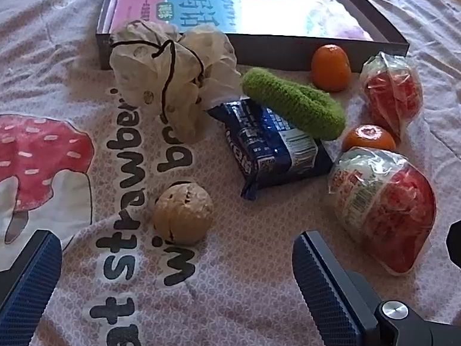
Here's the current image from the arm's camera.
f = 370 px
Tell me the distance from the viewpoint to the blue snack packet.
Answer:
Roughly 8.2 in
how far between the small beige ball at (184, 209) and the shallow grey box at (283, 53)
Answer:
Roughly 7.2 in
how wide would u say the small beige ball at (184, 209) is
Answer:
Roughly 1.2 in
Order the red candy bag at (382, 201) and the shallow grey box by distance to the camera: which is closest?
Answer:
The red candy bag
